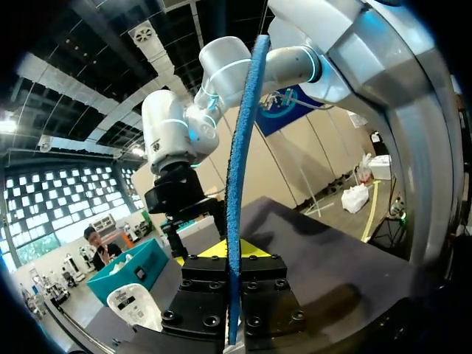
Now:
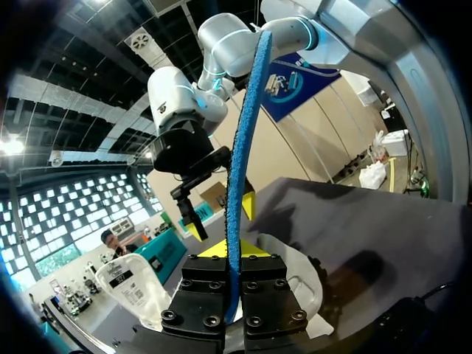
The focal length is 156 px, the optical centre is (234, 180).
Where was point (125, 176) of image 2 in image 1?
[109, 169]
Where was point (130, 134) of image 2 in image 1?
[120, 128]
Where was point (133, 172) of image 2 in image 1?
[118, 167]
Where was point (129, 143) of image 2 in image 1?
[118, 136]
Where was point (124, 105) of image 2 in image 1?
[117, 97]
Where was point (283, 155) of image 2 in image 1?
[268, 169]
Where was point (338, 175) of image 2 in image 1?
[320, 193]
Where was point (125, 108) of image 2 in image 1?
[118, 100]
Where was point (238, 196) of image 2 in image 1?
moved
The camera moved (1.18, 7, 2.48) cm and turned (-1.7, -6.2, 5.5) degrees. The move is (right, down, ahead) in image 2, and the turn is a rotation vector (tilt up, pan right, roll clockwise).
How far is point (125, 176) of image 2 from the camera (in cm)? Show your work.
Match in image 1: (109, 169)
Lens distortion: too large to triangulate
Depth by eye ≈ 671.9 cm
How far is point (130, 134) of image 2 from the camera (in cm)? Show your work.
Match in image 1: (120, 128)
Lens distortion: too large to triangulate
Depth by eye ≈ 538.8 cm
